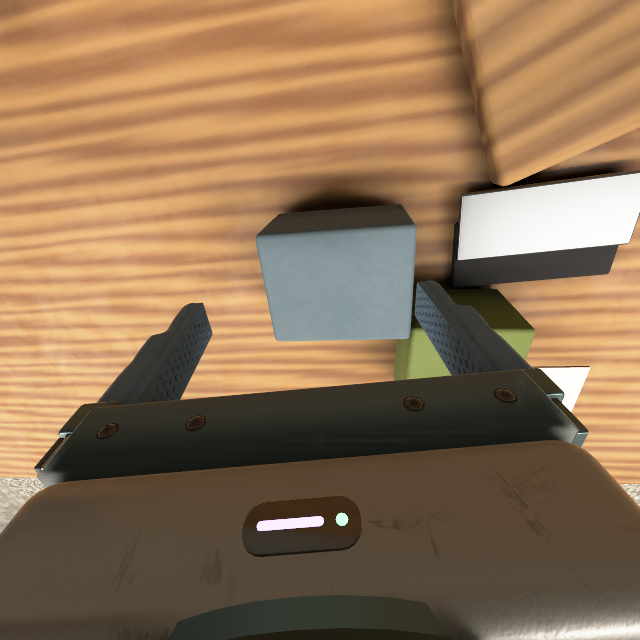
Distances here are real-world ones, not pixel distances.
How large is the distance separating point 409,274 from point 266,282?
10.3 cm

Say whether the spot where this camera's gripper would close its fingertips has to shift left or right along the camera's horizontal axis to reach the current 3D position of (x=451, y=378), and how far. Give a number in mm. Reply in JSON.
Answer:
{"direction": "right", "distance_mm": 37}

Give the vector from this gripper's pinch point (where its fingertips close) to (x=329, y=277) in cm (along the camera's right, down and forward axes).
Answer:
(1.1, -2.4, 5.6)

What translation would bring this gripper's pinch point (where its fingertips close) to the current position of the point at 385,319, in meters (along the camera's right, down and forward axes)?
(0.054, 0.006, 0.069)

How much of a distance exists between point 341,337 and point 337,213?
0.100m

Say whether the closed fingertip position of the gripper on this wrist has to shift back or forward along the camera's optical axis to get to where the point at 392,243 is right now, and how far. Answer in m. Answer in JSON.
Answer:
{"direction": "forward", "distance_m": 0.039}

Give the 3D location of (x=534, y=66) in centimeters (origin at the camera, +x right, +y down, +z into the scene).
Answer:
(13.2, -15.7, 18.9)

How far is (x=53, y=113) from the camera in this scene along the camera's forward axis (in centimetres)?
25.3

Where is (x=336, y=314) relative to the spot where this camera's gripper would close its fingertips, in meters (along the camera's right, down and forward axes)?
(0.017, 0.002, 0.071)

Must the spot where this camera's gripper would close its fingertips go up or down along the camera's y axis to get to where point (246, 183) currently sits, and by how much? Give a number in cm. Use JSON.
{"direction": "up", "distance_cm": 11.2}

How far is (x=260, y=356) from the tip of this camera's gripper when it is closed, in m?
0.213

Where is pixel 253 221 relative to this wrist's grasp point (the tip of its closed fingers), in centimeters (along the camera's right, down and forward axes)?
(-5.6, -8.4, 11.7)

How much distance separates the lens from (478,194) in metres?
0.235

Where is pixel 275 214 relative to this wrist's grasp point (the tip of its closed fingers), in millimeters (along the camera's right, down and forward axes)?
(-35, -89, 112)

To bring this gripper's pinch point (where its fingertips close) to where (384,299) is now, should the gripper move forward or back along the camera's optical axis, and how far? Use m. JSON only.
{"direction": "forward", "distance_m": 0.061}

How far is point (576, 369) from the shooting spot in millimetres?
321

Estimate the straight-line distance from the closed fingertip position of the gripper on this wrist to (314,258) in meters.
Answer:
0.062

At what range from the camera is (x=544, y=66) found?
0.619ft

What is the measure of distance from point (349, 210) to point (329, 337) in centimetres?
10.6

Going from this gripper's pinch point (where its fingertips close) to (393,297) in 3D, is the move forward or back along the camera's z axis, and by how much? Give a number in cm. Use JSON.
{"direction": "forward", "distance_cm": 5.9}
